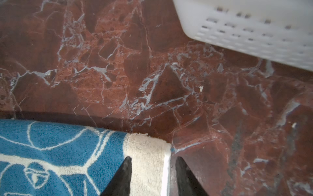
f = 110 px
Q: Compute the x-y correction (end-effector frame, no approach) needed to point the gripper at the white plastic basket near (x=253, y=29).
A: That's 6cm right and 9cm up.
